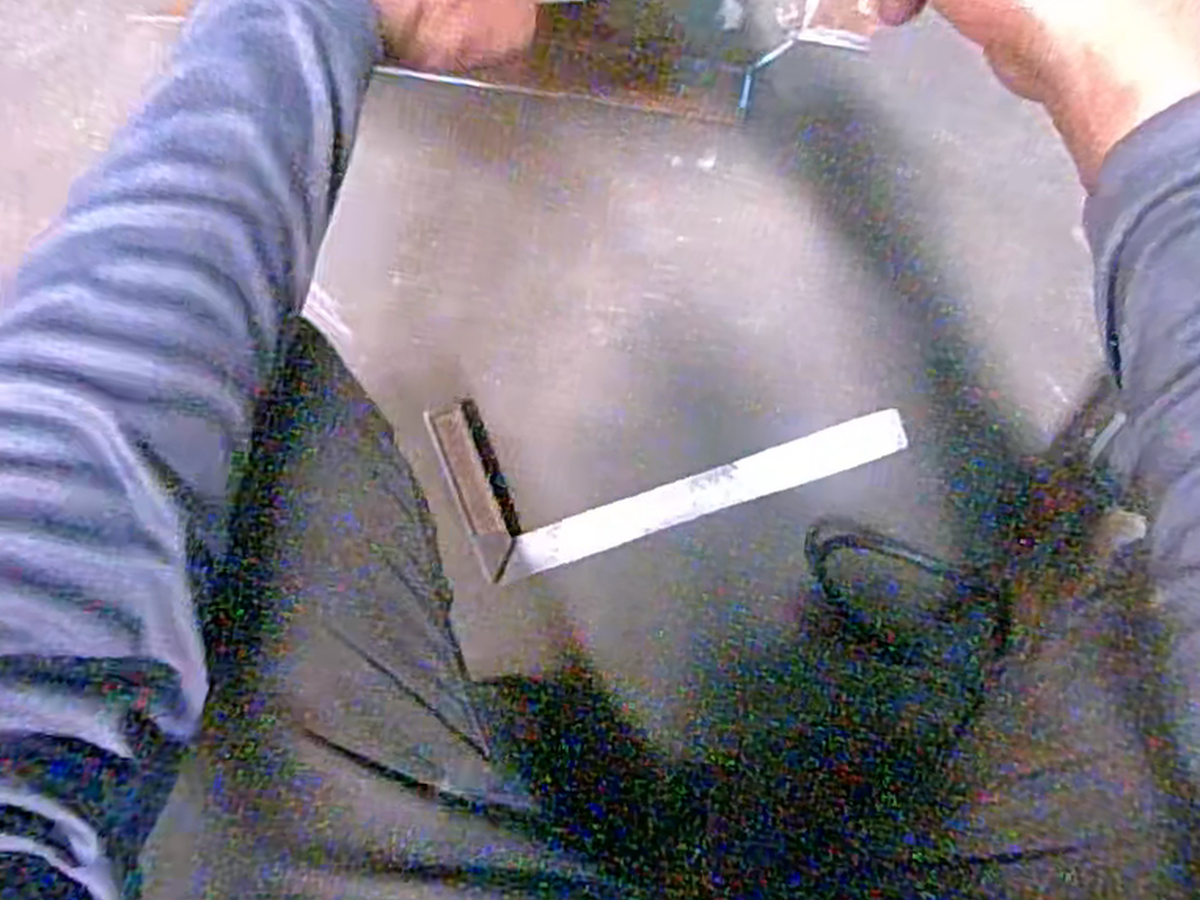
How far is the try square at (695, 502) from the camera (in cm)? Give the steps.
Edge pixels: (465, 533), (895, 412)
True span ≈ 30.7 cm
Span in pixels = √((895 - 465)² + (533 - 412)²) = 447 px
Focal length ≈ 930 px
Distance = focal length × true span / span in pixels = 930 × 30.7 / 447 = 63.9 cm
